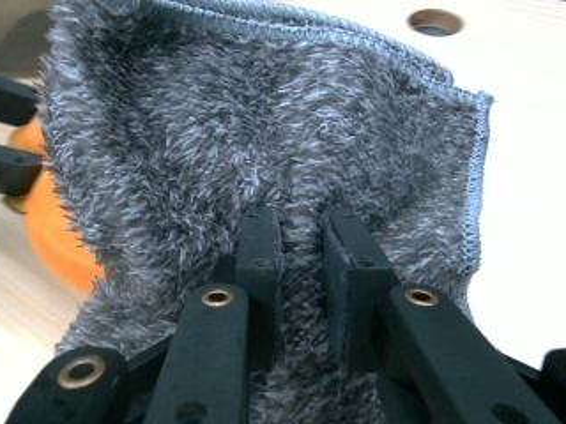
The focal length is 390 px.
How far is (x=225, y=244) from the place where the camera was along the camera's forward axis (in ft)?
0.327

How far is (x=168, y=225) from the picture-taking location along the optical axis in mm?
96

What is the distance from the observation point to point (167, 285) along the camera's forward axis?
0.093 m

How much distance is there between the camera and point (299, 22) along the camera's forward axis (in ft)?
0.470

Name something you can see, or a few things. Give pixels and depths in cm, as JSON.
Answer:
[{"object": "grey cloth", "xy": [262, 133], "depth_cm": 12.3}]

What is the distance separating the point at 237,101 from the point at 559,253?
0.673 feet

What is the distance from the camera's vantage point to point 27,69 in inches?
13.80

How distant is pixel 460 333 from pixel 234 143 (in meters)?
0.079

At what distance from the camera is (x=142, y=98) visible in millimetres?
111

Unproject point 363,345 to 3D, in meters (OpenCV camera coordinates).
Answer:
(0.016, 0.027, 0.080)

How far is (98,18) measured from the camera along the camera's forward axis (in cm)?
9.3

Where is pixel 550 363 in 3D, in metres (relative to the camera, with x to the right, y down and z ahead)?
(0.041, 0.023, 0.061)

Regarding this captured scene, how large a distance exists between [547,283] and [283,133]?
0.588 feet

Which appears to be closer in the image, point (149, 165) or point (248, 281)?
point (248, 281)

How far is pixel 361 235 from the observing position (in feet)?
0.289

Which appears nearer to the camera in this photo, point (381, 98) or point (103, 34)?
point (103, 34)

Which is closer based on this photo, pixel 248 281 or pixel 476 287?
pixel 248 281

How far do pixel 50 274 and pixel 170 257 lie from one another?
0.563ft
